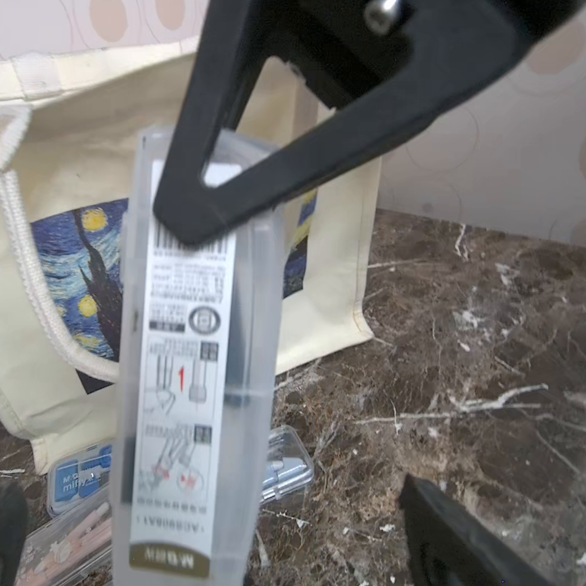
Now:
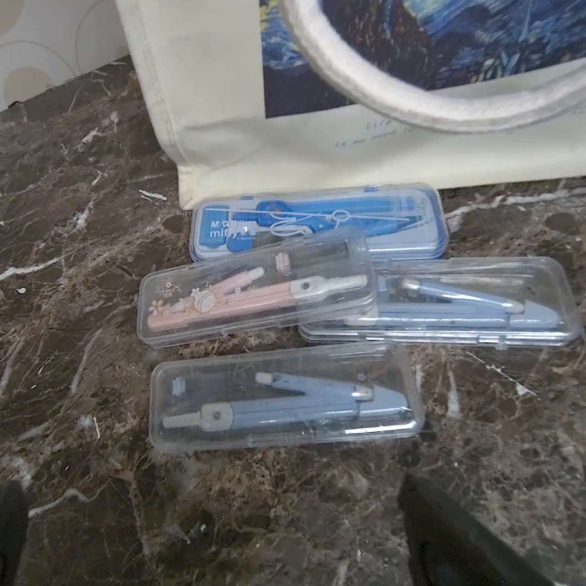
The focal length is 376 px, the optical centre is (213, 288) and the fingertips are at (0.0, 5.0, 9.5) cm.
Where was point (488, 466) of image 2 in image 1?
out of view
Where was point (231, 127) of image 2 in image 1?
[65, 405]
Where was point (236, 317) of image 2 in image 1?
[91, 553]
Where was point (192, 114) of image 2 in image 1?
[33, 406]
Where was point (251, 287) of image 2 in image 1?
[99, 522]
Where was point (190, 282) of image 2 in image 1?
[49, 539]
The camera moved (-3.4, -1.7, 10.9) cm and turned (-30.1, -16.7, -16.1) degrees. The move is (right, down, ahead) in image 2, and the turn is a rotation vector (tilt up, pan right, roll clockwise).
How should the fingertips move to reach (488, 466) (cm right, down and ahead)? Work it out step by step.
Same point in image 1: out of view, so can't triangulate
Depth by eye ≈ 17.9 cm
Right of the camera ≈ 13.1 cm
Down from the camera ≈ 8.0 cm
Offset = (right, down, depth) - fingertips = (13.1, 8.0, 17.9) - (0.0, 5.0, 9.5) = (13.1, 3.0, 8.4) cm
Between the fingers? no
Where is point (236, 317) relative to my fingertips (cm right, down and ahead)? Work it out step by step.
Same point in image 1: (91, 553)
Lens distortion: small
Without the rotation = (91, 553) rotated by (30.1, 16.7, 16.1) degrees = (187, 296)
Shift in x = 187 - 236 = -49 px
Pixels from centre = 187 - 213 = -26 px
Depth = (focal length · move right - pixels from centre · move ahead) / shift = (376 · (-3.4) - (-26) · 10.9) / (-49) = (-1278.4 - (-283.4)) / (-49) = -995 / (-49) = 20.3 cm
Right of the camera = (x - centre x) · depth / focal length = (236 - 213) · 20.3 / 376 = 1.2 cm
Down from the camera = (y - centre y) · depth / focal length = (317 - 288) · 20.3 / 376 = 1.6 cm
Offset = (right, down, depth) - fingertips = (1.2, 1.6, 20.3) - (0.0, 5.0, 9.5) = (1.2, -3.4, 10.8) cm
Between the fingers? no
